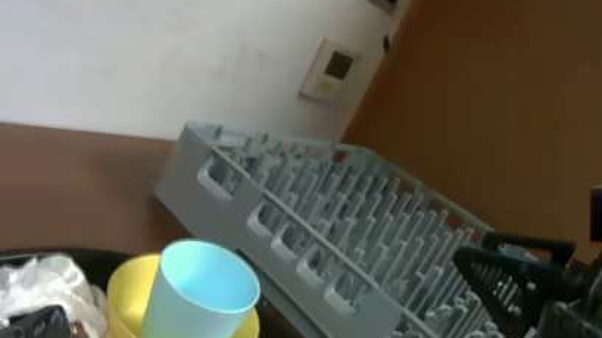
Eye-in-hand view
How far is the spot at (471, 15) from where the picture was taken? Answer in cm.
100.5
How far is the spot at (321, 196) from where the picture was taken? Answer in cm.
77.1
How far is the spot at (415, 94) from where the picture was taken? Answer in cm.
108.0
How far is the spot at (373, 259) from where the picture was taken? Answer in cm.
67.7
